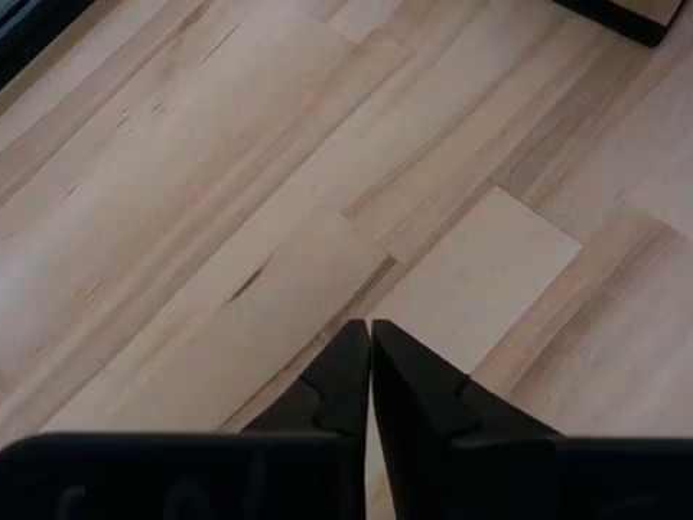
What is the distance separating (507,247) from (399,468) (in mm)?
129

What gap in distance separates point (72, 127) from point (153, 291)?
0.371 ft

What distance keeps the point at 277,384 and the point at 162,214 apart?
0.331 feet

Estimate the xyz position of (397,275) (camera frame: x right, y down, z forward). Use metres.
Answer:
(0.021, 0.006, 0.191)

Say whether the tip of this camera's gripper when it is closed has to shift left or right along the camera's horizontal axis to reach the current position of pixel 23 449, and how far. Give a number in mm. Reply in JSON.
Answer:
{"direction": "left", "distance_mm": 30}

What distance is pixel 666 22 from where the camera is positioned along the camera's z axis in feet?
0.661

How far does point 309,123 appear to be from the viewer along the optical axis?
0.730 feet

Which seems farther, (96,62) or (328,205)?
(96,62)

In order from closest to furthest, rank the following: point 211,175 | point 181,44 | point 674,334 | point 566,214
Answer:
point 674,334 → point 566,214 → point 211,175 → point 181,44

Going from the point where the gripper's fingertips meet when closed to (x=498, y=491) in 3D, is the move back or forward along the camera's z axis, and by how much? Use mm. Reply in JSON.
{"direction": "back", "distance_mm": 66}

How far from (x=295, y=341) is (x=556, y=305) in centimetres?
10.1

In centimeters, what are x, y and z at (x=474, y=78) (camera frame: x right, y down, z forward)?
(5.8, -8.2, 21.5)

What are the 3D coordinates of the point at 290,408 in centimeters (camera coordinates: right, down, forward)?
(-0.8, 2.0, 6.4)

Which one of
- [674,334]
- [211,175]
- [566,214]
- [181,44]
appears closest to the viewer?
[674,334]

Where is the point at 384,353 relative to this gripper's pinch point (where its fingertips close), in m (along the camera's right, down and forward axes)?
(0.001, -0.003, -0.025)

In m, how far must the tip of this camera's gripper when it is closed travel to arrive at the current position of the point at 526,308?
0.092

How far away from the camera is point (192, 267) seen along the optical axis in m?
0.209

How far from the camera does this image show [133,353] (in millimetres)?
201

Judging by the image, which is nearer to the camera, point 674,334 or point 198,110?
point 674,334

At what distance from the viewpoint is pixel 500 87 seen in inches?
8.30

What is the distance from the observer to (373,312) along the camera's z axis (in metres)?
0.187

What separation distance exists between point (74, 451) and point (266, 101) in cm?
21.9

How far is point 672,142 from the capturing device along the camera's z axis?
18.9cm

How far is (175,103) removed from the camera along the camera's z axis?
0.790 ft

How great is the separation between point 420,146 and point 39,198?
196mm

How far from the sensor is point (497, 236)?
190 mm

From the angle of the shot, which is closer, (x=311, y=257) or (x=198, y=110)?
(x=311, y=257)
